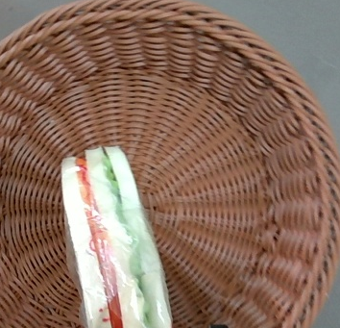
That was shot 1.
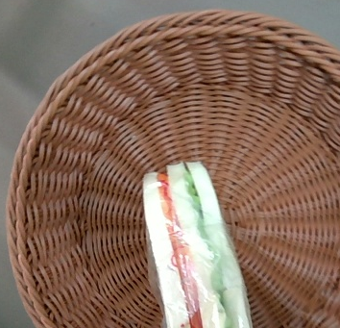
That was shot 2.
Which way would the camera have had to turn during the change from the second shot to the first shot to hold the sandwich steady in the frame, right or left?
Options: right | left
left
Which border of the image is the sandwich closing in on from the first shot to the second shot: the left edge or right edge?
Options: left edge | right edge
right edge
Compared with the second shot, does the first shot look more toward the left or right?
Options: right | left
right
